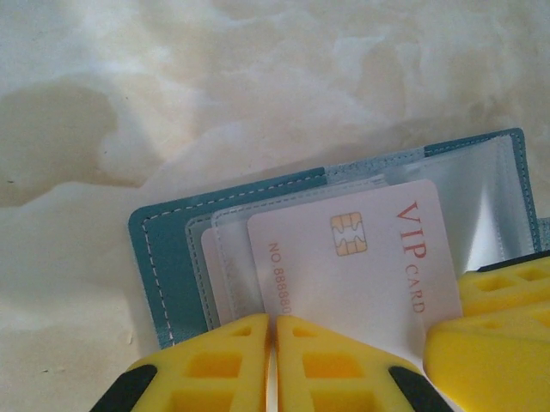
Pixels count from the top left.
Question: What distance is the teal card holder at 168,257 from the camera at?
A: 0.090 m
B: 0.053 m
Answer: A

Question: Distance from the spot at 267,227 to the teal card holder at 168,257?
A: 0.056 m
B: 0.028 m
Answer: B

Question: How far does the white VIP card at 362,257 lie from the point of view of this shot?
A: 0.212 m
B: 0.097 m
C: 0.044 m
Answer: B

Question: Checking: how far is the spot at 490,150 from my camera right now?
A: 0.137 m
B: 0.074 m
C: 0.022 m
D: 0.040 m
Answer: A

Question: Find the depth of the spot at 37,124.
A: 0.166 m
B: 0.353 m
C: 0.753 m
D: 0.078 m
Answer: D

Question: Which is closest to the camera between the mottled beige counter at 257,69 and the spot at 403,142?
A: the mottled beige counter at 257,69
B: the spot at 403,142
Answer: A

Question: What's the camera's distance to the spot at 152,169?
A: 0.133 m
B: 0.088 m
Answer: B

